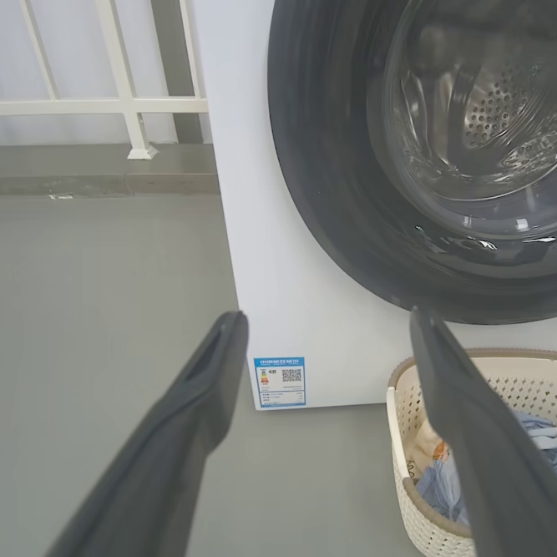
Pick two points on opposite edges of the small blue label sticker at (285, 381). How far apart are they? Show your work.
Actual size ≈ 6.1 cm
Edge pixels: (257, 383), (304, 381)
Size in pixels = √((304 - 257)² + (383 - 381)²) = 47 px
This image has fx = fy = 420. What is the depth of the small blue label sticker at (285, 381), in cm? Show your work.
Distance = focal length · actual size / size in pixels = 420 · 6.1 / 47 = 54.5 cm
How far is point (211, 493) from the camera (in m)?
0.505
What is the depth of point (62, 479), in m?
0.506
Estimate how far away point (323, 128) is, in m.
0.341
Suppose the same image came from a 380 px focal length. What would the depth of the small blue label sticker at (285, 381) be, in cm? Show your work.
Distance = focal length · actual size / size in pixels = 380 · 6.1 / 47 = 49.3 cm
